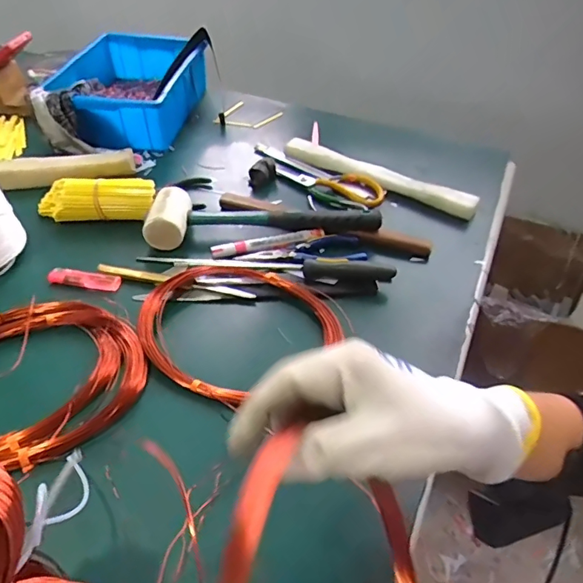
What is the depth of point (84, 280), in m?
0.534
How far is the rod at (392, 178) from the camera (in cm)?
70.5
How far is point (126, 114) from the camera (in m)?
0.779
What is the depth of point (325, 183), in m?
0.694
